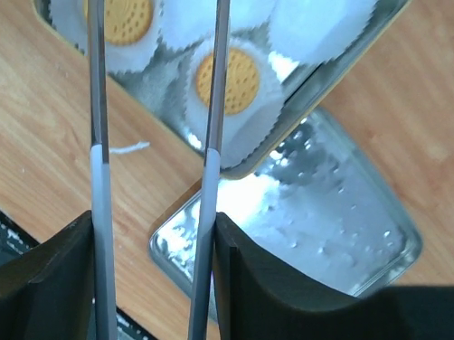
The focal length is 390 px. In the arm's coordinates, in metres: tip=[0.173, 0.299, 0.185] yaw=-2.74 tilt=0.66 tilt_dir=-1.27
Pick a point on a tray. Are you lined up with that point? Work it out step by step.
Tray: pixel (151, 85)
Where the gripper would land if lowered straight down: (148, 151)
Gap right in the picture ≈ 0.002 m
Gap up in the picture ≈ 0.051 m
Picture right, in the arm's axes = (cos(yaw), sin(yaw)) = (cos(-2.74), sin(-2.74)) = (-0.920, -0.391)
Picture up, in the arm's axes = (-sin(yaw), cos(yaw)) = (0.391, -0.920)
Move = gap right × picture right + gap up × picture up = 0.002 × (-0.920, -0.391) + 0.051 × (0.391, -0.920) = (0.018, -0.048) m
Target = tip + move = (0.173, 0.299) + (0.018, -0.048) = (0.191, 0.251) m
Distance to move = √(0.018² + (-0.048)²) = 0.051 m
Lined up (within 0.02 m)? 0.051 ≥ 0.02, so no
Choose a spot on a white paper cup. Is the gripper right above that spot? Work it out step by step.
White paper cup: pixel (127, 58)
Where the gripper would land if lowered straight down: (148, 151)
Gap right in the picture ≈ -0.014 m
Gap up in the picture ≈ 0.070 m
Picture right, in the arm's axes = (cos(yaw), sin(yaw)) = (cos(-2.74), sin(-2.74)) = (-0.920, -0.391)
Picture up, in the arm's axes = (-sin(yaw), cos(yaw)) = (0.391, -0.920)
Move = gap right × picture right + gap up × picture up = -0.014 × (-0.920, -0.391) + 0.070 × (0.391, -0.920) = (0.040, -0.059) m
Target = tip + move = (0.173, 0.299) + (0.040, -0.059) = (0.213, 0.240) m
Distance to move = √(0.040² + (-0.059)²) = 0.071 m
Lined up (within 0.02 m)? 0.071 ≥ 0.02, so no
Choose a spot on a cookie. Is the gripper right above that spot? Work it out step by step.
Cookie: pixel (127, 0)
Where the gripper would land if lowered straight down: (148, 151)
Gap right in the picture ≈ -0.013 m
Gap up in the picture ≈ 0.109 m
Picture right, in the arm's axes = (cos(yaw), sin(yaw)) = (cos(-2.74), sin(-2.74)) = (-0.920, -0.391)
Picture up, in the arm's axes = (-sin(yaw), cos(yaw)) = (0.391, -0.920)
Move = gap right × picture right + gap up × picture up = -0.013 × (-0.920, -0.391) + 0.109 × (0.391, -0.920) = (0.055, -0.095) m
Target = tip + move = (0.173, 0.299) + (0.055, -0.095) = (0.228, 0.204) m
Distance to move = √(0.055² + (-0.095)²) = 0.110 m
Lined up (within 0.02 m)? 0.110 ≥ 0.02, so no
